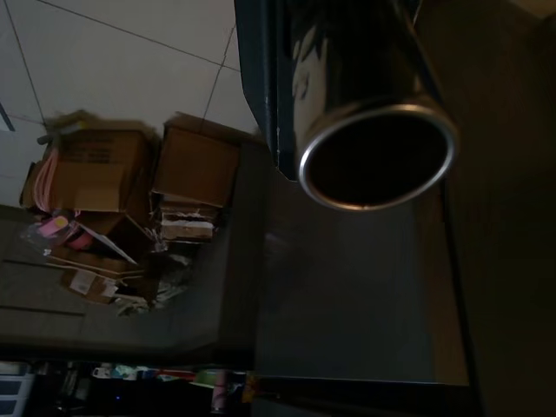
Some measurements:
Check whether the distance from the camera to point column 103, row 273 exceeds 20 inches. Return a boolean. true
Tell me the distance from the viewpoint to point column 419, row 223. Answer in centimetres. 37.2 centimetres
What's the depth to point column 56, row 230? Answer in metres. 1.063 metres
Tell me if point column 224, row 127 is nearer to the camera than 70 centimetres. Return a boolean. false
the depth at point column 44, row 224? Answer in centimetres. 105.7 centimetres
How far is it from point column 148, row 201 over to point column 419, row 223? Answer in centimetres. 102.2 centimetres
